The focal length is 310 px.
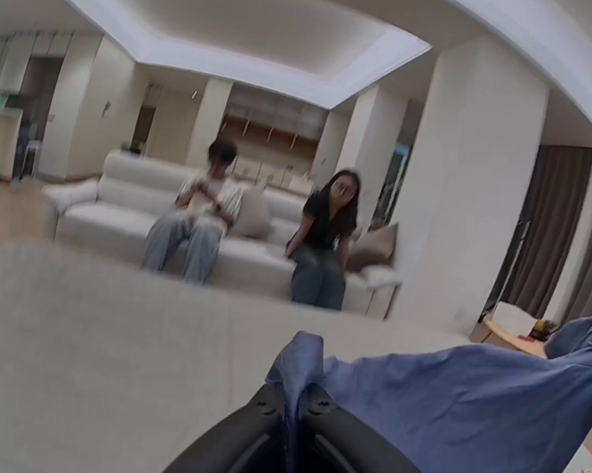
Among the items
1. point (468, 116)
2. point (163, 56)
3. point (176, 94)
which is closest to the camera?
point (468, 116)

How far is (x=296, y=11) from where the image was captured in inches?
108.03

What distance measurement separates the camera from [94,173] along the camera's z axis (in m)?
4.77

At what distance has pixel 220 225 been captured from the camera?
7.041 feet

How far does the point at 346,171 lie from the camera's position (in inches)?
77.38

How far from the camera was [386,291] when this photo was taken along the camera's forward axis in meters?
2.12

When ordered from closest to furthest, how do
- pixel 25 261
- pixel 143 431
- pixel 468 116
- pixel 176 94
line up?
1. pixel 143 431
2. pixel 25 261
3. pixel 468 116
4. pixel 176 94

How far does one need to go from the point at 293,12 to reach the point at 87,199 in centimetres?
277.7

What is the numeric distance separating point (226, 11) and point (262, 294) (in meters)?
3.33

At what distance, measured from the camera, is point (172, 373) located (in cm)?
57.2

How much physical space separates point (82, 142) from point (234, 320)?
15.984 ft

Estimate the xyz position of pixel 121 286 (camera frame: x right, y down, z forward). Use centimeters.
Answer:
(-54.5, 15.2, 85.8)

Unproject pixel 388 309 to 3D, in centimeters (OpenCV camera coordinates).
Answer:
(68.7, 54.0, 217.3)

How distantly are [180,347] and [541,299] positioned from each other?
368.2 cm

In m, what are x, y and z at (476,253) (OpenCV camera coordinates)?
(1.339, 0.113, 2.037)

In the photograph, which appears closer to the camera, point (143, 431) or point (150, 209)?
point (143, 431)

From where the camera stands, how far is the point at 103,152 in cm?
487.0

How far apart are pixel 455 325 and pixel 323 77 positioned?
4271 mm

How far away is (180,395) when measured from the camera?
51.9cm

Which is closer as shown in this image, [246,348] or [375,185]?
[246,348]

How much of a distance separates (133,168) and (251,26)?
2.51 meters

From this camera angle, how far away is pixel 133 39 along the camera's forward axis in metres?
4.08
